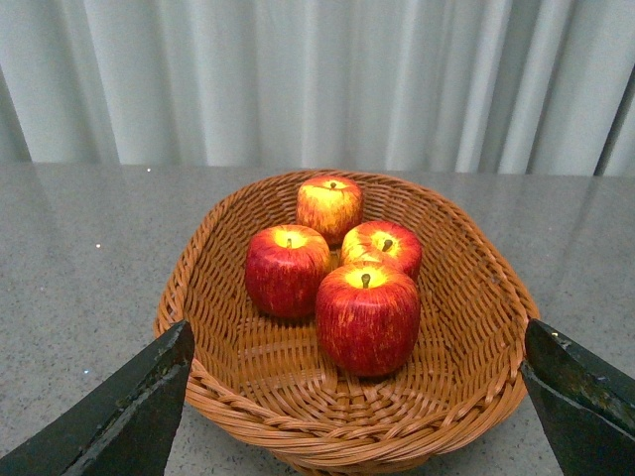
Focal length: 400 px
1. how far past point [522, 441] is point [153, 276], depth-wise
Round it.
Approximately 15 cm.
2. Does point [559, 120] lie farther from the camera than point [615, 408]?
Yes.
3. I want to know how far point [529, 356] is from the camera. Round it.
Approximately 10 cm.
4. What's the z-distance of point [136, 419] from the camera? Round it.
Approximately 7 cm.
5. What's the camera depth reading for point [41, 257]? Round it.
Approximately 41 cm.
